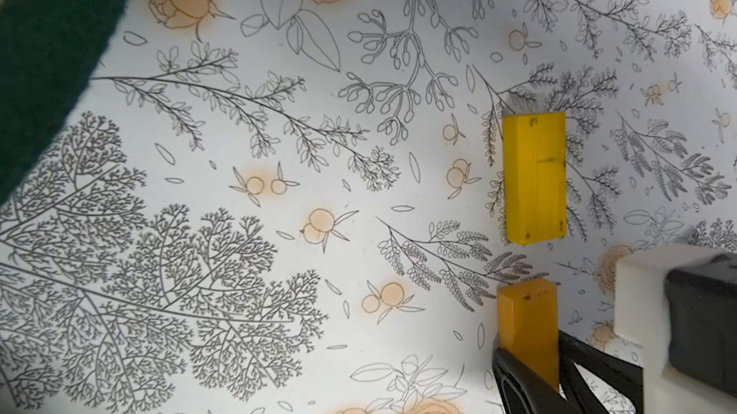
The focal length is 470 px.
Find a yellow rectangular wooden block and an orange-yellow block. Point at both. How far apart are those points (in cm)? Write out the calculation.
Yellow rectangular wooden block: pixel (532, 132), depth ≈ 22.2 cm
Orange-yellow block: pixel (527, 301), depth ≈ 23.3 cm
Offset in the image plane ≈ 7.8 cm
Depth offset = 23.3 - 22.2 = 1.1 cm
Total distance = √(offset in the image plane² + depth offset²) = √(7.8² + 1.1²) = 7.9 cm
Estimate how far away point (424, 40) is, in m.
0.208
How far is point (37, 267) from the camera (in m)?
0.164
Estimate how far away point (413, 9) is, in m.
0.204
